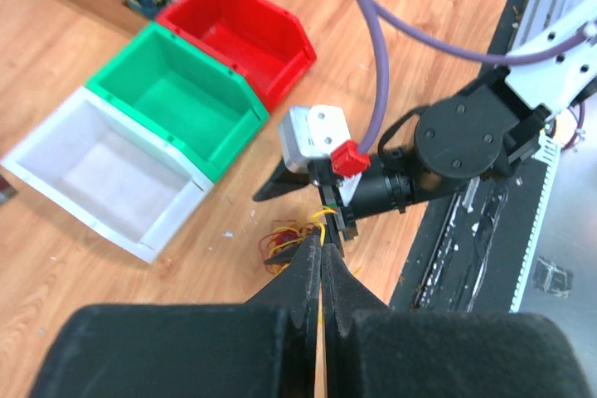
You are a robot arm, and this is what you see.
What would you say the width of the white plastic bin at (92, 159) is? Measured across, the white plastic bin at (92, 159) comes to 12.0 centimetres.
Estimate how far from the lens the red bin at (244, 31) is. The camera sees the red bin at (244, 31) at a depth of 54.3 centimetres.
Length of the white plastic bin at (92, 159) (longest side)? The span of the white plastic bin at (92, 159) along its longest direction is 18.7 centimetres.
Now find how far the red bin at (244, 31) is from the white plastic bin at (92, 159). As the crow flies, the white plastic bin at (92, 159) to the red bin at (244, 31) is 28.5 centimetres.
